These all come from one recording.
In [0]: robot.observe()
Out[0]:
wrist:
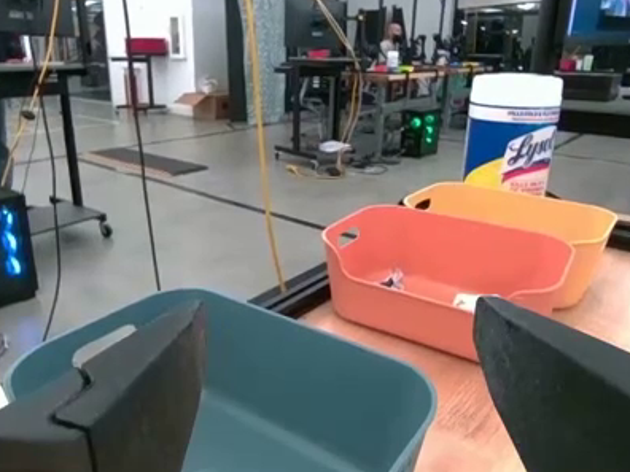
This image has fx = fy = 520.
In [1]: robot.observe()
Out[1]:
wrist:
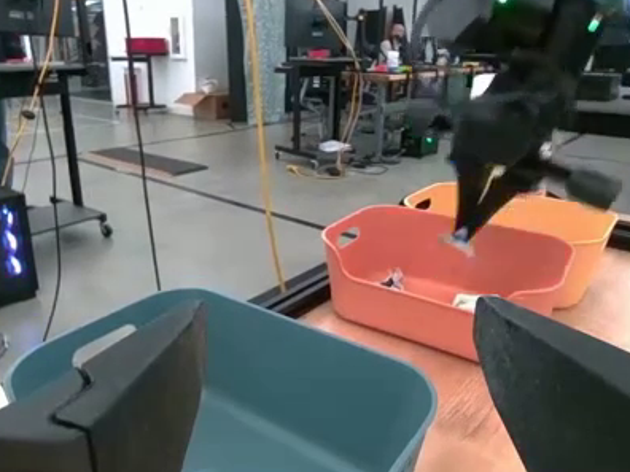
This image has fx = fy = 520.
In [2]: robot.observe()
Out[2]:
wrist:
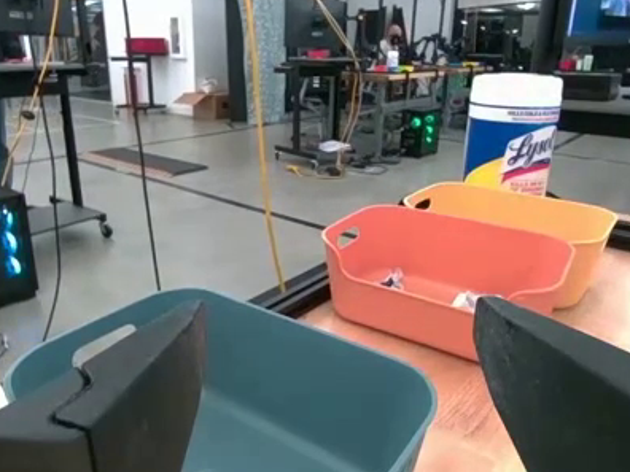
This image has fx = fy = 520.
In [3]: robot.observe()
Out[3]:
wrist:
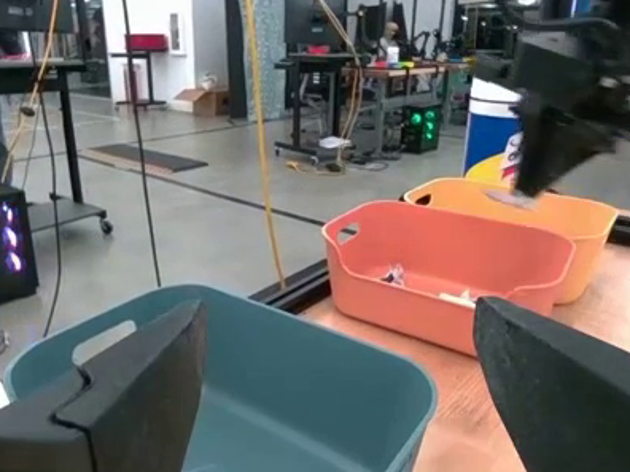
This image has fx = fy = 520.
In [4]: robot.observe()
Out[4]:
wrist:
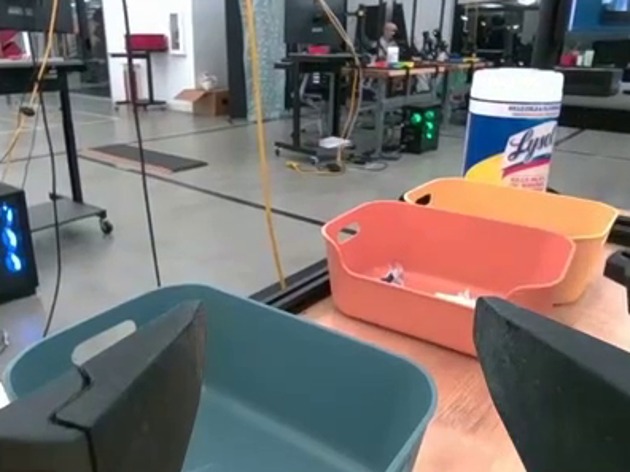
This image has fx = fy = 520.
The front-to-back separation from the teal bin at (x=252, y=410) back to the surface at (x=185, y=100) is 4.53 meters.
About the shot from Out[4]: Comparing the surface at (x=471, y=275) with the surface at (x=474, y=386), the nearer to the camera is the surface at (x=474, y=386).
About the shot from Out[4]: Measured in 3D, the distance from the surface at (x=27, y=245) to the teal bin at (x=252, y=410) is 1.92 meters.
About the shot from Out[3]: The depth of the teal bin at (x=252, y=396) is 0.34 meters.
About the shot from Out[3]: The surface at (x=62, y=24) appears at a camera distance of 1.94 meters.
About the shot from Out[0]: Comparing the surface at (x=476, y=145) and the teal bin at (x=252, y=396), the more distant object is the surface at (x=476, y=145).
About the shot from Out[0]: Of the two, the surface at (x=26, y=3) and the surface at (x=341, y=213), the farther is the surface at (x=341, y=213).
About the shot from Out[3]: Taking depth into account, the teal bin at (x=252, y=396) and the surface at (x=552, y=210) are 0.42 meters apart.
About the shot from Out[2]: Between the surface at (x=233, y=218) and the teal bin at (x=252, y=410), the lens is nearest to the teal bin at (x=252, y=410).
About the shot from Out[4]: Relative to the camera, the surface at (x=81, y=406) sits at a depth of 0.06 meters.
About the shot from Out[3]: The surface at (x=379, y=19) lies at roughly 3.96 meters from the camera.
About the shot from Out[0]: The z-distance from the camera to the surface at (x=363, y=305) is 0.46 meters.
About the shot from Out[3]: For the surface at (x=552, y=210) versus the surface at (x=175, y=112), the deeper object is the surface at (x=175, y=112).
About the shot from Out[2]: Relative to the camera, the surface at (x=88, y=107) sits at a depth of 4.94 meters.
